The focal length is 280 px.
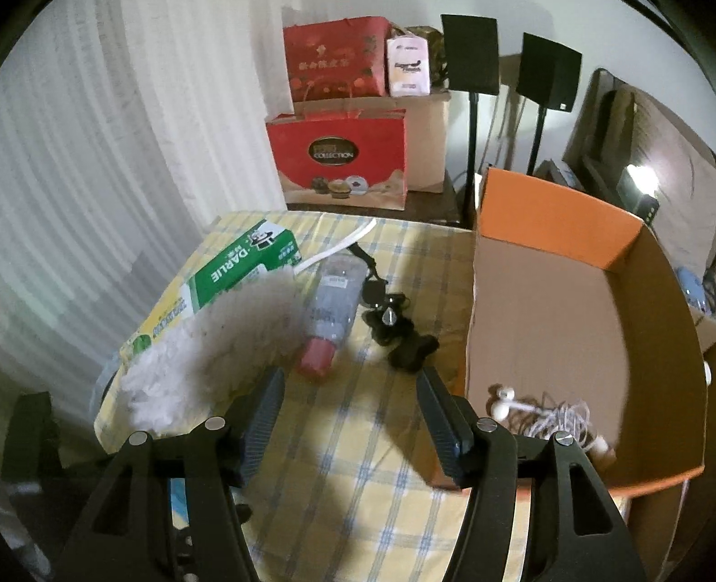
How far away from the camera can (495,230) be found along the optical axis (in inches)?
11.99

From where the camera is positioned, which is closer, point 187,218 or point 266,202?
point 187,218

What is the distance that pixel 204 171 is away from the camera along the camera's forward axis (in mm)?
363

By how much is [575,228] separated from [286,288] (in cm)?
33.1

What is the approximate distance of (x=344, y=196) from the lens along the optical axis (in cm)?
66.0

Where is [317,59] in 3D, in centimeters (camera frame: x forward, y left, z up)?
(45.8, 8.4, 51.8)

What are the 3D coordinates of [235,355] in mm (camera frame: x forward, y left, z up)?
(195, 94, -49)

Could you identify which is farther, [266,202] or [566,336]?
[266,202]

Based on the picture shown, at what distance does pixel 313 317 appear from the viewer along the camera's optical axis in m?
0.234

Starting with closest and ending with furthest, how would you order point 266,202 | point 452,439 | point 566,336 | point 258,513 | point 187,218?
point 452,439 < point 258,513 < point 566,336 < point 187,218 < point 266,202

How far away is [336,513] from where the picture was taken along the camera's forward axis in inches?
6.05

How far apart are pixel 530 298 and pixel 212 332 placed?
29.9 centimetres

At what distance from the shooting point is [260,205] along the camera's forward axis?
0.538 meters

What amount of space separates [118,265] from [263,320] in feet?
1.289

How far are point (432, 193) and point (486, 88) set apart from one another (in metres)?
0.334

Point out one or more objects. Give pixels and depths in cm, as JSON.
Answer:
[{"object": "orange box", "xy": [556, 217], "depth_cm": 25.7}, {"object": "earphones", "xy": [542, 410], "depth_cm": 18.0}]

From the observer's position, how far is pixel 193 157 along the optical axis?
33.2cm

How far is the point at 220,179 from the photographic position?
41.0 cm
